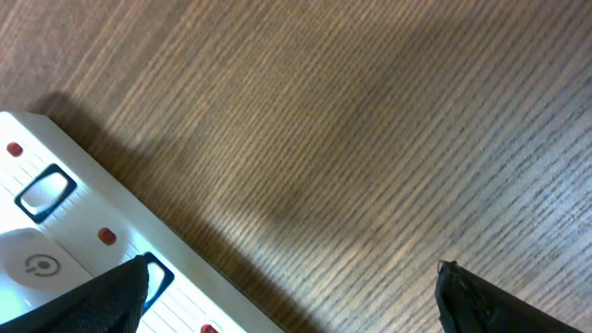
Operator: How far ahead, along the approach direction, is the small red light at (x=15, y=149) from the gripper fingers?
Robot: About 4.0 cm.
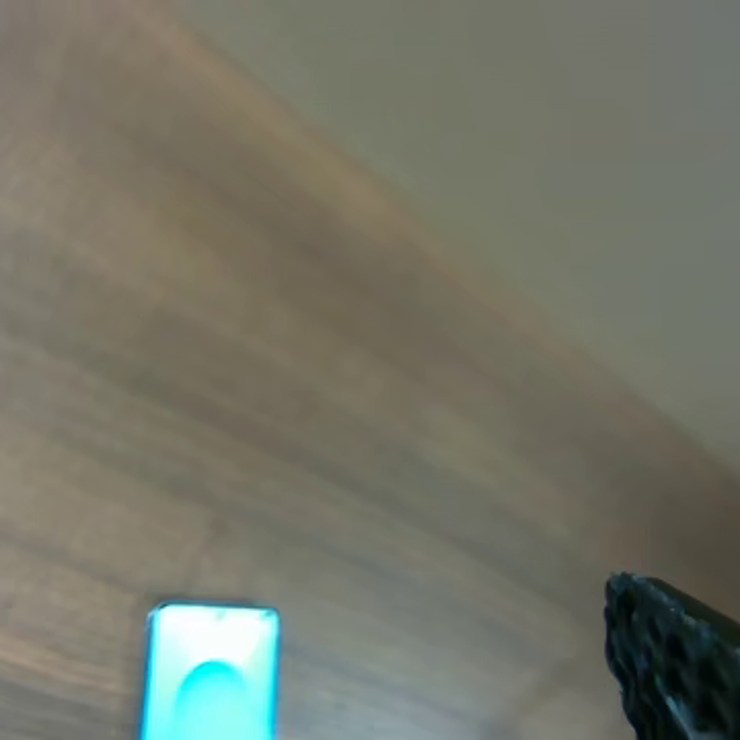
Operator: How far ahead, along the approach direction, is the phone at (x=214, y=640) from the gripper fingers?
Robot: About 16.2 cm.
